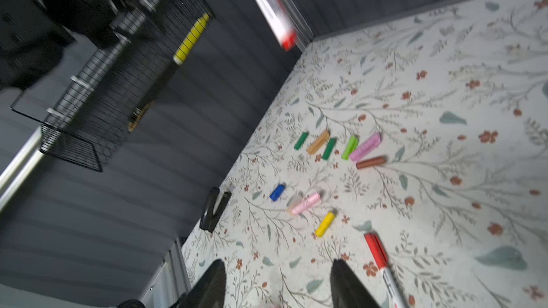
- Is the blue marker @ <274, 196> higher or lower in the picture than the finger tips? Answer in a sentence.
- In the picture, the blue marker @ <274, 196> appears higher than the finger tips.
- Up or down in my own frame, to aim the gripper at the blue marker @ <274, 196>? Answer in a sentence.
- For pointing at the blue marker @ <274, 196>, the required vertical shift in the end effector's frame is down.
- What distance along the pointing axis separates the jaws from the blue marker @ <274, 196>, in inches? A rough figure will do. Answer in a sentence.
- Along where the gripper points, the separation between its tips and the blue marker @ <274, 196> is 11 in.
